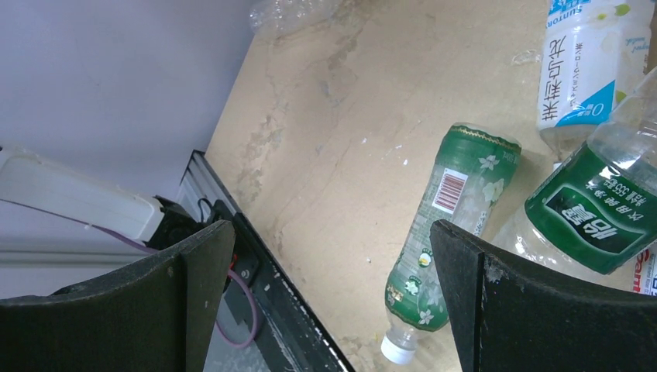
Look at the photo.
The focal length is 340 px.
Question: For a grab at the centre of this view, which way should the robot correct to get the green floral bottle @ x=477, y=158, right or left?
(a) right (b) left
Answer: a

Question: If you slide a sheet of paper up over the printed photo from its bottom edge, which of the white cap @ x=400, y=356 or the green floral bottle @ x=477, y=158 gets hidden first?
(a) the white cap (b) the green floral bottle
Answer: a

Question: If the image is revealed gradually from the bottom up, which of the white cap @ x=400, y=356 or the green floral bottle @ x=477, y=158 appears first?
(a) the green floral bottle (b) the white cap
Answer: b

